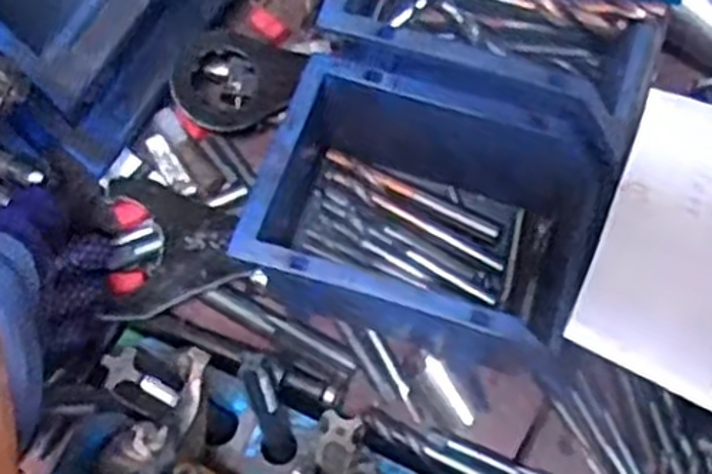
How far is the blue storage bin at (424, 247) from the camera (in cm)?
42.7
